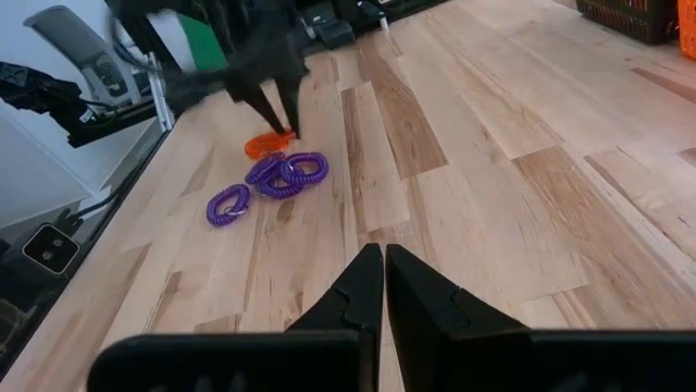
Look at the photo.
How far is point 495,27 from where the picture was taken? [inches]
18.6 in
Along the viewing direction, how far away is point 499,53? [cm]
41.2 cm
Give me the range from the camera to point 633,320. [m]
0.165 m
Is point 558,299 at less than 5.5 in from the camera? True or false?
false
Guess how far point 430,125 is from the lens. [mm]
351 mm
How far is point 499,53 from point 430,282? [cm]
41.4 cm
